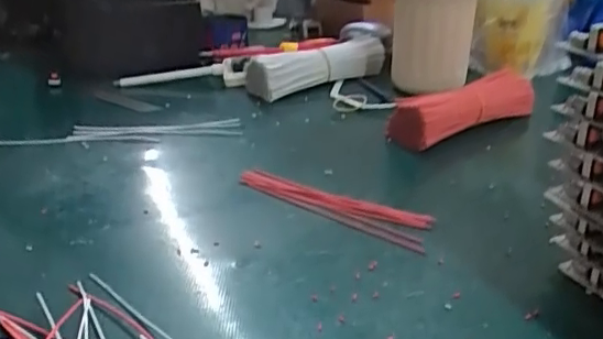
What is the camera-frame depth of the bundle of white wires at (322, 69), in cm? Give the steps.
Opposite edges: (245, 82), (385, 57)
Actual size across the line of sight ~ 13.1 cm
Size in pixels = sqrt((385 - 245)**2 + (82 - 57)**2) = 142 px
Focal length ~ 630 px
Depth = focal length * actual size / size in pixels = 630 * 13.1 / 142 = 58.1 cm
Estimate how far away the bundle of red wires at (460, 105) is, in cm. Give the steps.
Opposite edges: (386, 131), (533, 89)
Actual size across the line of sight ~ 11.7 cm
Size in pixels = sqrt((533 - 386)**2 + (131 - 89)**2) = 153 px
Depth = focal length * actual size / size in pixels = 630 * 11.7 / 153 = 48.2 cm
